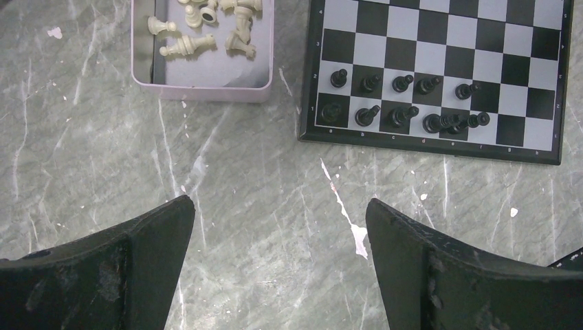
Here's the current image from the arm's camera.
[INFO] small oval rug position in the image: no small oval rug visible
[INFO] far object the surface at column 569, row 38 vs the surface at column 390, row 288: the surface at column 569, row 38
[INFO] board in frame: YES
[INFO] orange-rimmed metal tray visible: NO
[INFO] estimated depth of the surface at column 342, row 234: 30.5 centimetres
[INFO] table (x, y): column 241, row 172
